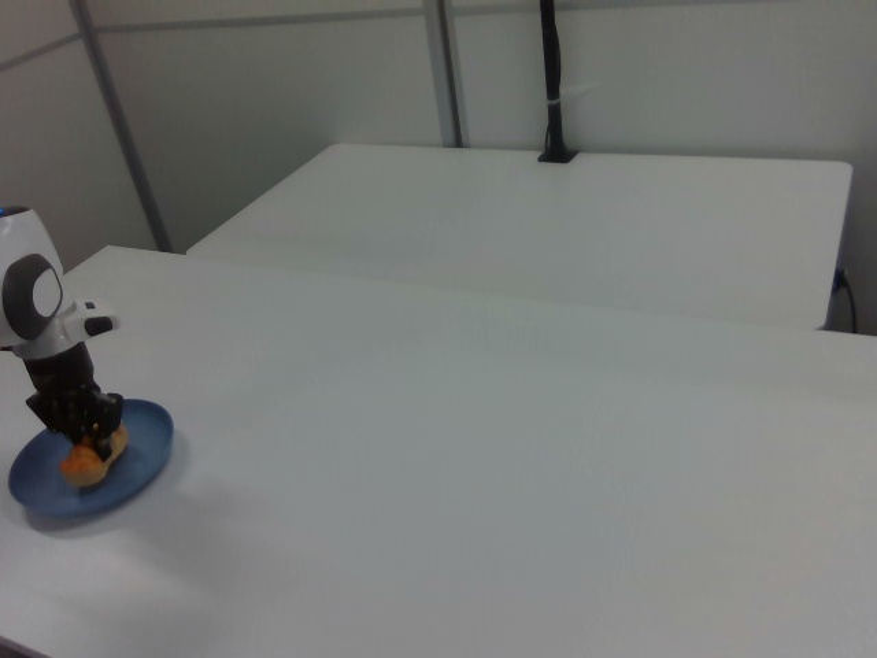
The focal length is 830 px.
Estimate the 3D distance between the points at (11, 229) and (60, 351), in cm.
17.0
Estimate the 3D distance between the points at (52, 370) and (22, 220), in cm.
19.3
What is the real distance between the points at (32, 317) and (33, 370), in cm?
15.4
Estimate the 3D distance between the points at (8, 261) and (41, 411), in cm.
27.5
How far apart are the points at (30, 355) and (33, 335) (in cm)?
10.3
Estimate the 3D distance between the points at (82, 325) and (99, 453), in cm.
19.3
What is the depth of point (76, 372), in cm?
104.7
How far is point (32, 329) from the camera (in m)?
0.913
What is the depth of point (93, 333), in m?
1.041
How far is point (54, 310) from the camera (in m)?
0.943
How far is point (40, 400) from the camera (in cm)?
110.6
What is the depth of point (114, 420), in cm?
109.3
